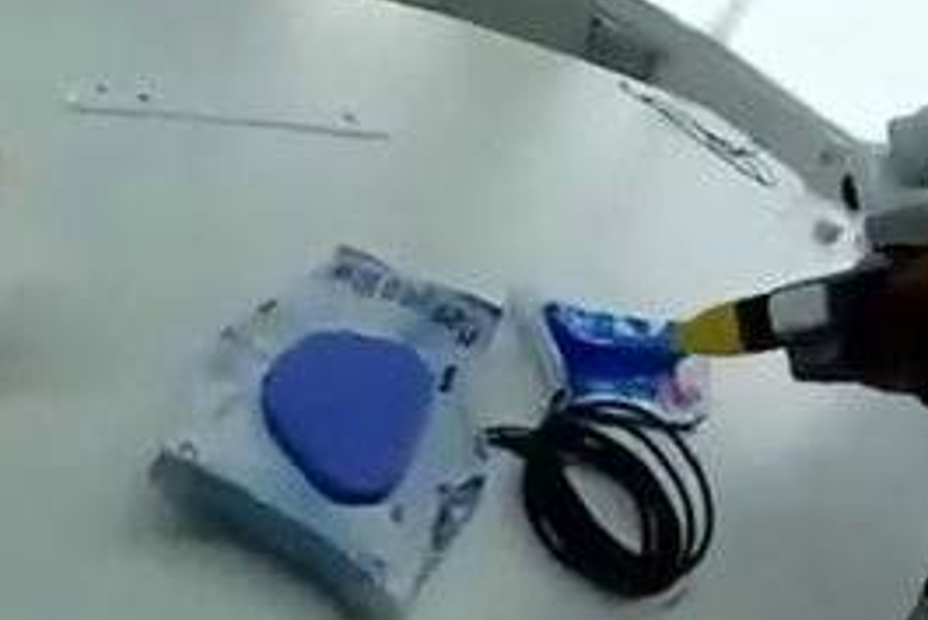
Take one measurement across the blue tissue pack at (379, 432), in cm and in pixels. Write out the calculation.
Physical span ≈ 13.5 cm
Edge pixels: (225, 330), (479, 498)
Span in the image = √((479 - 225)² + (498 - 330)²) = 305 px
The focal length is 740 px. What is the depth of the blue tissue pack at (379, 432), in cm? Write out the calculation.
Distance = focal length · physical span / span in the image = 740 · 13.5 / 305 = 32.8 cm
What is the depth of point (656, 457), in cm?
39.1
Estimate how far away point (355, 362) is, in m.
0.350
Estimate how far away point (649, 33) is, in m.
2.578
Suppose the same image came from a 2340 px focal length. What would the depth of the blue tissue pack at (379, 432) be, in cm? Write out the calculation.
Distance = focal length · physical span / span in the image = 2340 · 13.5 / 305 = 103.6 cm
